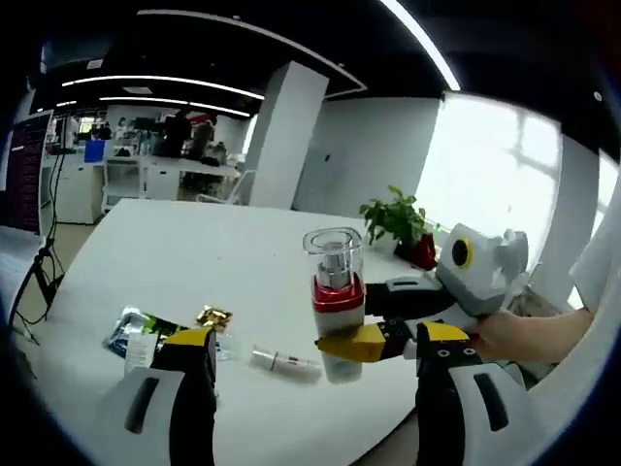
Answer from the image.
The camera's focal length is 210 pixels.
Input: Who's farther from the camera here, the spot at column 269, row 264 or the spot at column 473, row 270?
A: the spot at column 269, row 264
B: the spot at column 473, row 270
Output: A: the spot at column 269, row 264
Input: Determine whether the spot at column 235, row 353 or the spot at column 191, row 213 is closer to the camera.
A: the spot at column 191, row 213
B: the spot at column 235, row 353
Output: B: the spot at column 235, row 353
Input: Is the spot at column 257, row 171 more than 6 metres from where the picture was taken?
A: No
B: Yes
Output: A: No
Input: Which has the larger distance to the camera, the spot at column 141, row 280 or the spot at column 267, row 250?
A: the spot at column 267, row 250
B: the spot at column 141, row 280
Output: A: the spot at column 267, row 250
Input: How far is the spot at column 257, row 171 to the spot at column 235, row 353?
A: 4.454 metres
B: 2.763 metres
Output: B: 2.763 metres
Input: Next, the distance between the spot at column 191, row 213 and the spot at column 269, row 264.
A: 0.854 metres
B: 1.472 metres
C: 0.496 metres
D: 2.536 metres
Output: C: 0.496 metres
